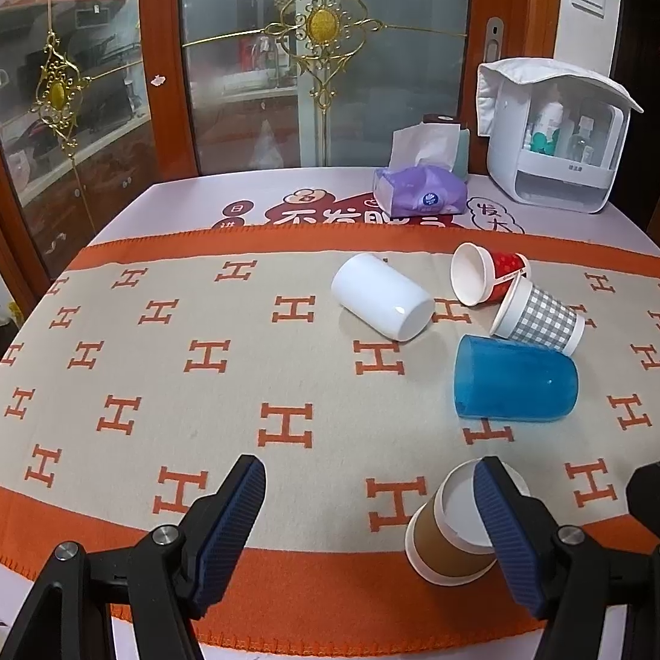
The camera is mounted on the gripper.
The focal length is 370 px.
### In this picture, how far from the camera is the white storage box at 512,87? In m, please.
0.514 m

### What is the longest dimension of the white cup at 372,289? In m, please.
0.106 m

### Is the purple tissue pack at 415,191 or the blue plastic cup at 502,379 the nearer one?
The blue plastic cup

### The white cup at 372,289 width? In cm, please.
6.1 cm

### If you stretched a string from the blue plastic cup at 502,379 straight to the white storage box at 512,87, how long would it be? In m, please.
0.589 m

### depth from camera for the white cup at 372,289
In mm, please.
364 mm

